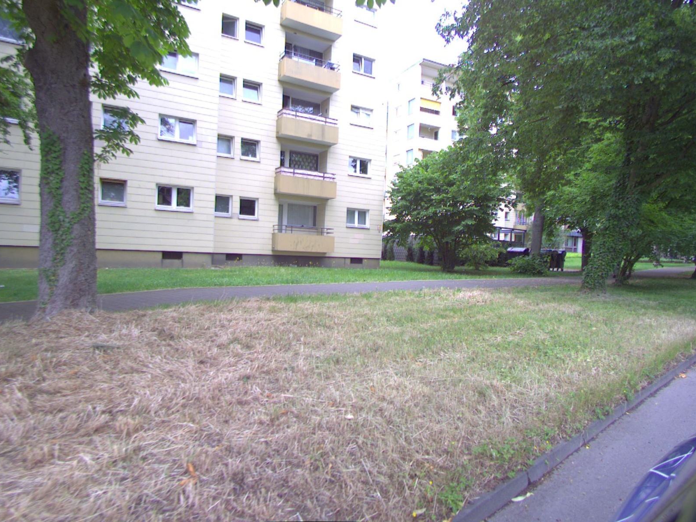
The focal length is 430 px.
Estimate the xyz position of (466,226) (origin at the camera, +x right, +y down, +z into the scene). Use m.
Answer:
(5.42, -1.54, 20.42)

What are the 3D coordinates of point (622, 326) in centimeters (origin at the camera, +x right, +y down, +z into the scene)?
(439, 101, 731)

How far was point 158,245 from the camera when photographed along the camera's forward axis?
1647cm

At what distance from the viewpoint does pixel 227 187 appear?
19.3 meters

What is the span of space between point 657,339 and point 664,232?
9.48 meters

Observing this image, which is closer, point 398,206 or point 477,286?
point 477,286

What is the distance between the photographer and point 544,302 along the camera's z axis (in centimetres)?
979

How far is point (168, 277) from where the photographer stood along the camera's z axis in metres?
12.6

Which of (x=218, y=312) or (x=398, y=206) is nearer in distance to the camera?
(x=218, y=312)

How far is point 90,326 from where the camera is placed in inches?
189

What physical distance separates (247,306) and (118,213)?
11245 mm

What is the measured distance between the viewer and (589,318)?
7.79m

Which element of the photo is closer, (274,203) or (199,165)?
(199,165)

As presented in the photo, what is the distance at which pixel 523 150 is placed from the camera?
14065 mm

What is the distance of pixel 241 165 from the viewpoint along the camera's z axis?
19.6m

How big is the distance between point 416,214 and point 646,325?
14194 mm

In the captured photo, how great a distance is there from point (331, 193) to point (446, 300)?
12.8 metres

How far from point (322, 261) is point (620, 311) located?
14.7 metres

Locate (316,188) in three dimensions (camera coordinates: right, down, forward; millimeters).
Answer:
(-1553, -3397, 20858)

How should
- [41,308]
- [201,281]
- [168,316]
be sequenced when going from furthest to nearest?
[201,281] → [168,316] → [41,308]

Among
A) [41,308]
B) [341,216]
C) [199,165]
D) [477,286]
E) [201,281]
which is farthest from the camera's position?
[341,216]

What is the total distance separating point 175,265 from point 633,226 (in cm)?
1606

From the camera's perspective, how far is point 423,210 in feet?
68.6
